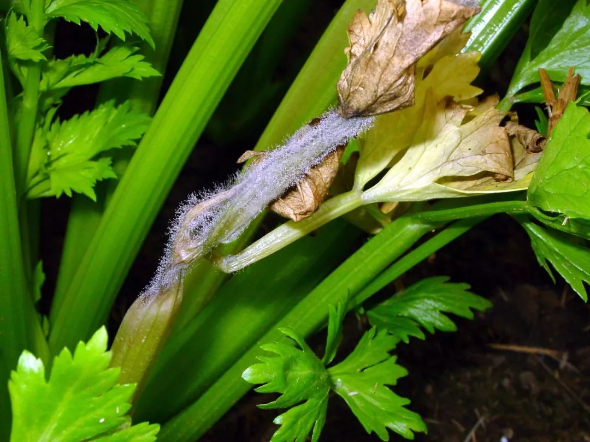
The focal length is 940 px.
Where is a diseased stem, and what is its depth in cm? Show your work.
Position in the image: (291, 231)
Edges: (222, 269), (360, 195)
Span in pixels = sqrt((360 - 222)^2 + (269 - 195)^2) = 157 px
Physical span: about 4.9 cm
Distance = focal length * physical span / span in pixels = 940 * 4.9 / 157 = 29.3 cm
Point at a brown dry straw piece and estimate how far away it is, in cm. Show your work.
Position in the image: (561, 97)
Edges: (547, 135), (570, 67)
Span in pixels = sqrt((570 - 547)^2 + (135 - 67)^2) = 72 px
Physical span: about 2.2 cm
Distance = focal length * physical span / span in pixels = 940 * 2.2 / 72 = 28.7 cm
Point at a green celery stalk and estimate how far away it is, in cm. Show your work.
Position in the image: (240, 319)
Edges: (135, 414), (346, 224)
Span in pixels = sqrt((346 - 135)^2 + (414 - 224)^2) = 284 px
Physical span: about 10.9 cm
Distance = focal length * physical span / span in pixels = 940 * 10.9 / 284 = 36.1 cm
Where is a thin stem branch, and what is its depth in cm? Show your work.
Position in the image: (417, 257)
Edges: (353, 300), (485, 216)
Span in pixels = sqrt((485 - 353)^2 + (300 - 216)^2) = 156 px
Physical span: about 5.4 cm
Distance = focal length * physical span / span in pixels = 940 * 5.4 / 156 = 32.5 cm
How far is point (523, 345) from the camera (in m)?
0.473
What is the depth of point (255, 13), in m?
0.297
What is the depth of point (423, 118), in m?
0.290
